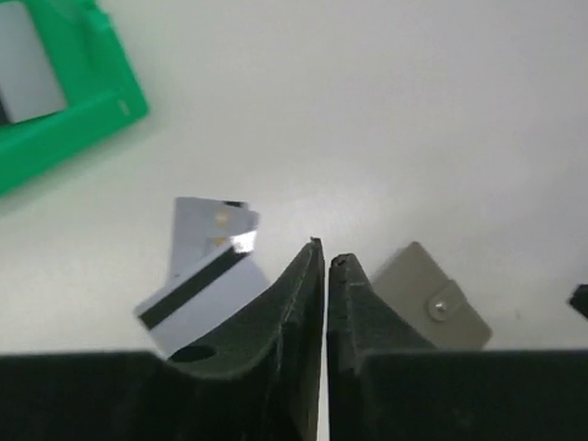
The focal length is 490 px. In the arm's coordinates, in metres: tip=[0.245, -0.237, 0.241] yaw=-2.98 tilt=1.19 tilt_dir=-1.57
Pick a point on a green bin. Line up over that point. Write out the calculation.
Green bin: pixel (50, 153)
Spot straight below the gripper: (223, 312)
Gap right in the picture ~ -0.118 m
Gap up in the picture ~ 0.093 m
Picture right, in the arm's axes = (cos(yaw), sin(yaw)) = (cos(-2.98), sin(-2.98)) = (-0.987, -0.161)
Picture up, in the arm's axes = (-sin(yaw), cos(yaw)) = (0.161, -0.987)
Move = gap right * picture right + gap up * picture up = -0.118 * (-0.987, -0.161) + 0.093 * (0.161, -0.987) = (0.131, -0.073) m
New position = tip + move = (0.245, -0.237) + (0.131, -0.073) = (0.376, -0.310) m
Length of the move = sqrt(0.131**2 + (-0.073)**2) = 0.150 m
Lined up before the move (within 0.02 m)? 0.150 >= 0.02, so no
